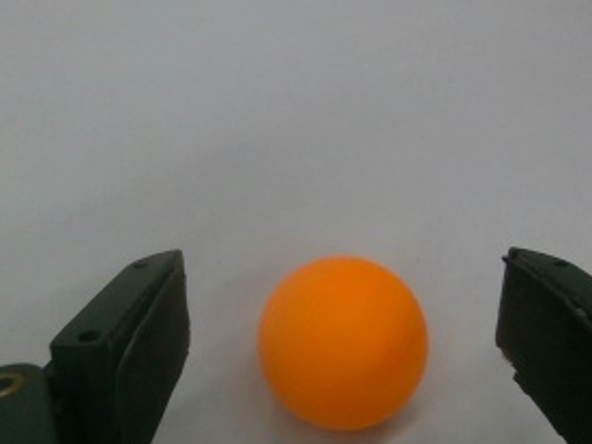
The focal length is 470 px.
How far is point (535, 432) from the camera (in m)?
0.124
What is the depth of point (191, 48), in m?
0.196
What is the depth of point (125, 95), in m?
0.178
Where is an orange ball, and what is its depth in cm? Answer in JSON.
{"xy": [344, 331], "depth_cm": 9.7}
